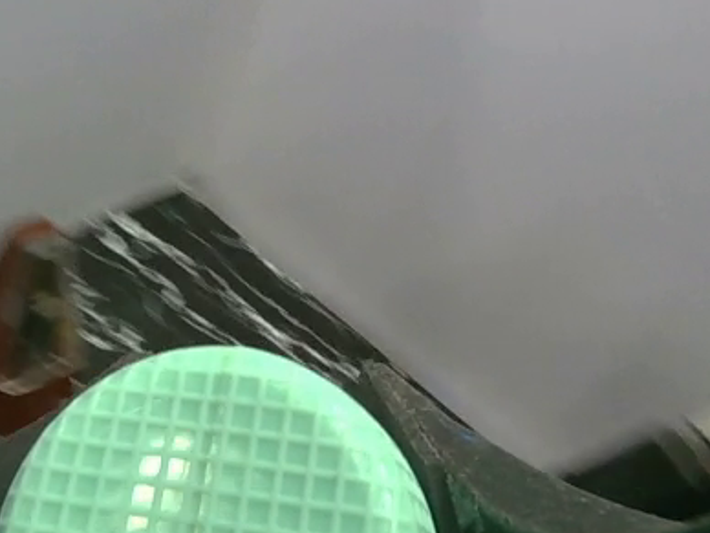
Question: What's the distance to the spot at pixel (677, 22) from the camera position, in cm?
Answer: The depth is 65.4cm.

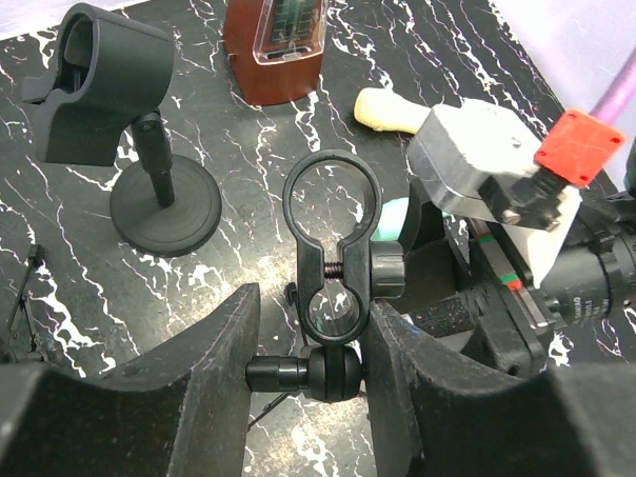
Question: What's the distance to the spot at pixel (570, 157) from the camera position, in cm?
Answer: The depth is 12.6cm.

